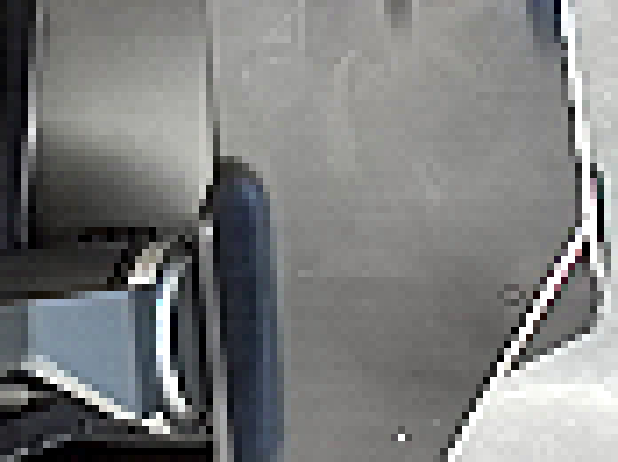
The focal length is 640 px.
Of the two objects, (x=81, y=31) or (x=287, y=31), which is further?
(x=81, y=31)

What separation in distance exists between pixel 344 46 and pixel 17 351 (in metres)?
0.278

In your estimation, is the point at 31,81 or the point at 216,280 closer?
the point at 216,280

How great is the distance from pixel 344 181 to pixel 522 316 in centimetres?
13.2

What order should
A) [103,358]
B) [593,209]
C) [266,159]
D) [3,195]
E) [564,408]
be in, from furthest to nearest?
[564,408] → [3,195] → [266,159] → [593,209] → [103,358]

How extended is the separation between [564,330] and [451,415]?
4.68 inches

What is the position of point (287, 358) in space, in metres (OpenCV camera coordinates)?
(-0.015, 0.082, 0.415)

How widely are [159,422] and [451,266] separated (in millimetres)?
197

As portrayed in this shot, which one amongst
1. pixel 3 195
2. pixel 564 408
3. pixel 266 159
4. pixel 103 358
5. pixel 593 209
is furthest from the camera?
pixel 564 408

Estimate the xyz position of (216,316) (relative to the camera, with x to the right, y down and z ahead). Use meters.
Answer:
(-0.058, 0.053, 0.395)

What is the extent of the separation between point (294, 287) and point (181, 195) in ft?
0.409

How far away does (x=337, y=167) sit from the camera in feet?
1.388

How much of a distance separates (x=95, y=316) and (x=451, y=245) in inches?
8.48

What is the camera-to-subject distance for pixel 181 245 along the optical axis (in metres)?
0.394

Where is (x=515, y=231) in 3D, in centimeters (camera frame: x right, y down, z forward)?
(12.0, 0.0, 40.1)

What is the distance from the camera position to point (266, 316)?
413 millimetres

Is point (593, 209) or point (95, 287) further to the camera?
point (593, 209)

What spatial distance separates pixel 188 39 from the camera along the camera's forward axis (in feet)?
1.633

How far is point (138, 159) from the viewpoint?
1.634 ft

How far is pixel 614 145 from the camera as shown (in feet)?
2.167

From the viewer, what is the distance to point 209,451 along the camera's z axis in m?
0.431

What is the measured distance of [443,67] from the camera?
1.364ft

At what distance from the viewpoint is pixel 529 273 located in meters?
0.397
